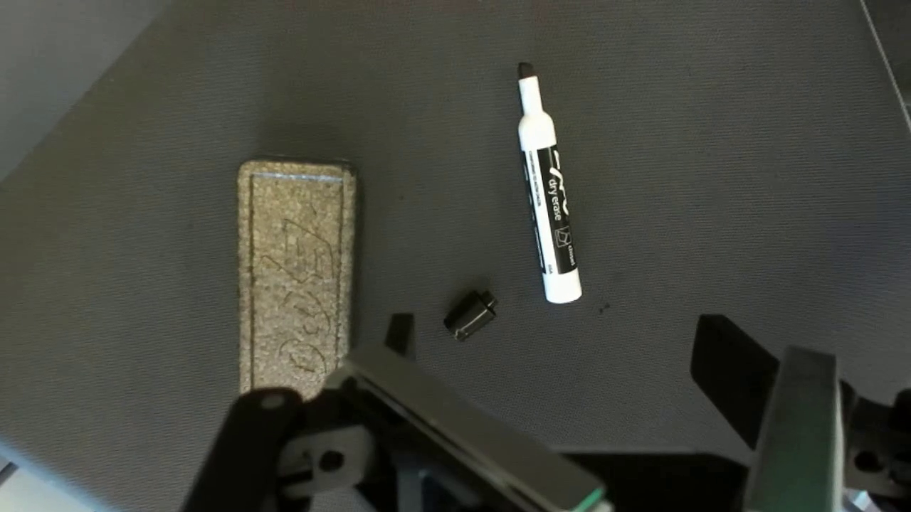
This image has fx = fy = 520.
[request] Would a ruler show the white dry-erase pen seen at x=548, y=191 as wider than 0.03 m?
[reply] no
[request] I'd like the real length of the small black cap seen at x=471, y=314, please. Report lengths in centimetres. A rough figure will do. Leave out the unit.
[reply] 3
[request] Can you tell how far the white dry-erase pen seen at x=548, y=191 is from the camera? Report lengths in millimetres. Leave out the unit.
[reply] 261
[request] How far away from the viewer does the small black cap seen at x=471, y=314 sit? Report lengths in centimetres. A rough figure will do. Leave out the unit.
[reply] 27
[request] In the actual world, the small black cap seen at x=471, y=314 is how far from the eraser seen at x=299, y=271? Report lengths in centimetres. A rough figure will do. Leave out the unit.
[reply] 9
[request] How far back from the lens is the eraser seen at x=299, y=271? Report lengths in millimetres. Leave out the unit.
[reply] 241
